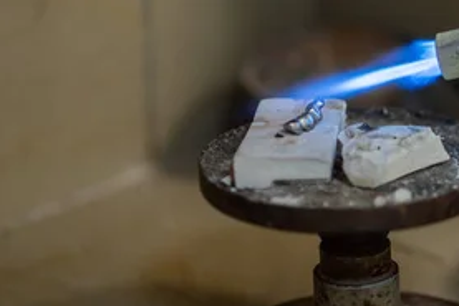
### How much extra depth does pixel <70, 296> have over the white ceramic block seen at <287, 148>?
0.20 m more distance.

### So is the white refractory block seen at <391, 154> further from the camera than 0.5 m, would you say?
yes

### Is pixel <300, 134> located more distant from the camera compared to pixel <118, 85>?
no

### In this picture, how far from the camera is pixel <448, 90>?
Roughly 1.63 m from the viewpoint.

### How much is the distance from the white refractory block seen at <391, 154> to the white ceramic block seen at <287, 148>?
That's roughly 0.06 m.

